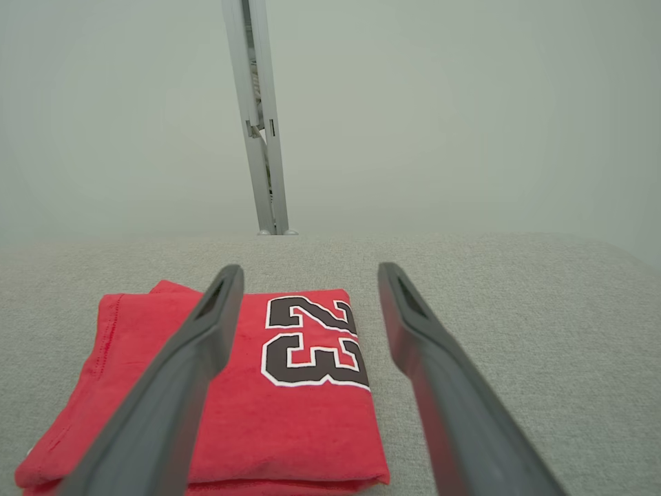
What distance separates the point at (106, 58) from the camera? 689 mm from the camera.
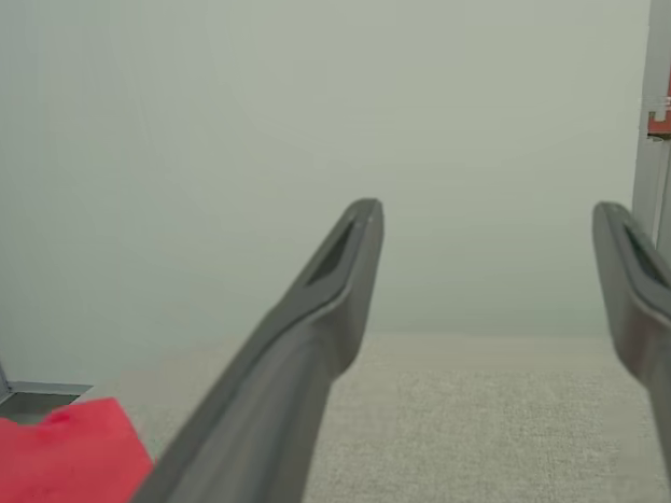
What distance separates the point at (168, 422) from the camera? 399 mm from the camera.
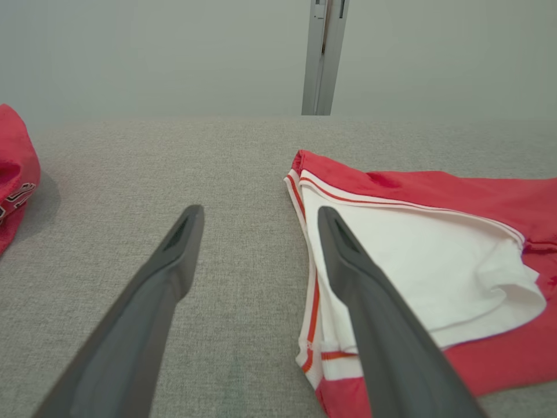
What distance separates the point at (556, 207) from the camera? 234 mm from the camera.
